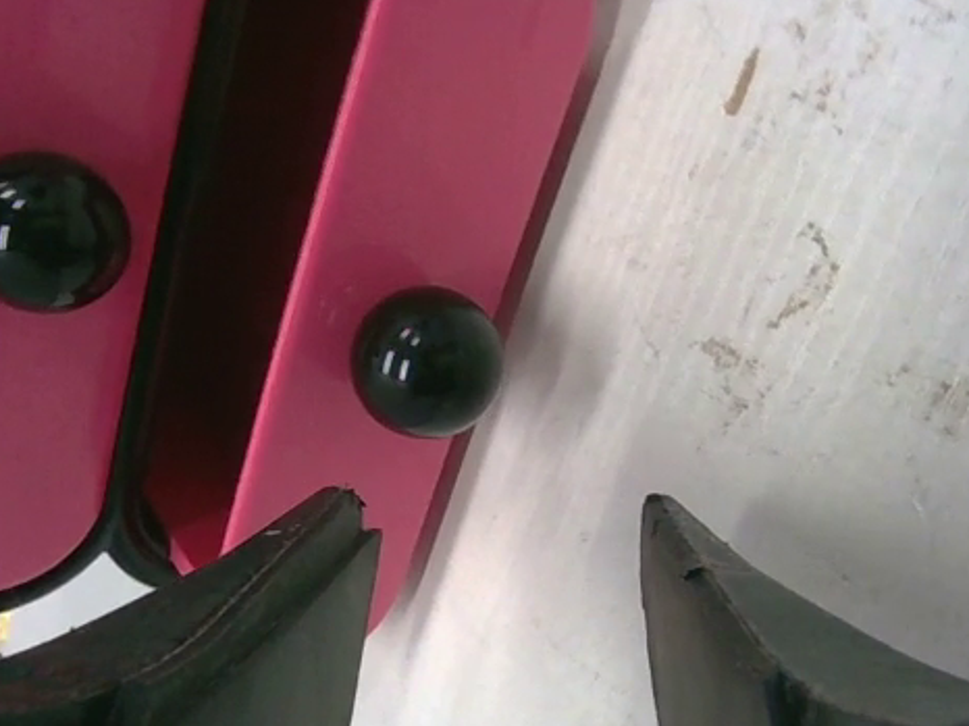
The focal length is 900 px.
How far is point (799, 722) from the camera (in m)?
0.06
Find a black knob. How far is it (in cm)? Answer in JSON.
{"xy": [40, 225], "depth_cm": 16.5}
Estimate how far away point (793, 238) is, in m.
0.16
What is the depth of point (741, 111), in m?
0.17
